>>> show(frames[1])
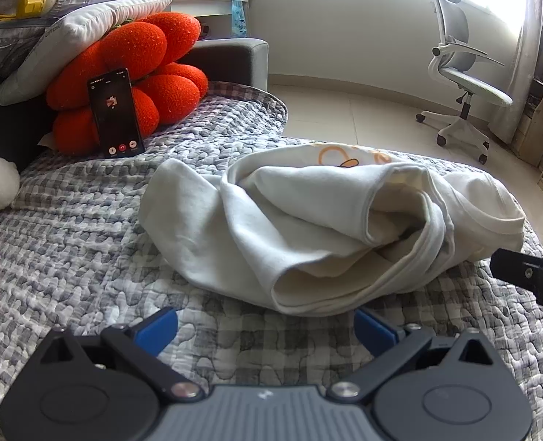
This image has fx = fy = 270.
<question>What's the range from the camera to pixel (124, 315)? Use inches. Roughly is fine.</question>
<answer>Approximately 8 inches.</answer>
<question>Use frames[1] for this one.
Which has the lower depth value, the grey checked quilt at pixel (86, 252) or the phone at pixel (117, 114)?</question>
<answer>The grey checked quilt.</answer>
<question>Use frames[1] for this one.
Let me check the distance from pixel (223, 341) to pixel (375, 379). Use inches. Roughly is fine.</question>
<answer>Approximately 6 inches.</answer>
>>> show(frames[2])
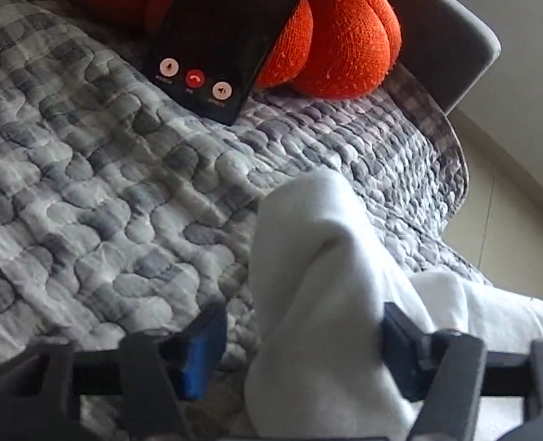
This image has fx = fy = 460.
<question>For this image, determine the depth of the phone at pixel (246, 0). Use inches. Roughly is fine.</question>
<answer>Approximately 11 inches.</answer>
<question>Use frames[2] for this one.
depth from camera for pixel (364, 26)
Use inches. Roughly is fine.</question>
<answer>Approximately 14 inches.</answer>
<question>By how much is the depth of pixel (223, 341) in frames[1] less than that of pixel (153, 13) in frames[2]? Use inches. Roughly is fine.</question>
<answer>4 inches.</answer>
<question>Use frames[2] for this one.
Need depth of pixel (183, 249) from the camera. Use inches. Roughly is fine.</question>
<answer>Approximately 9 inches.</answer>
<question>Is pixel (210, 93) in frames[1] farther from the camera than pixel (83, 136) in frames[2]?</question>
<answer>Yes.</answer>
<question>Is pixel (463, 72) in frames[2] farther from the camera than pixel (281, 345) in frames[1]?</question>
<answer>Yes.</answer>
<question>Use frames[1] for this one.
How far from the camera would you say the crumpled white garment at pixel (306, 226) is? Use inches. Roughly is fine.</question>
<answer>Approximately 9 inches.</answer>
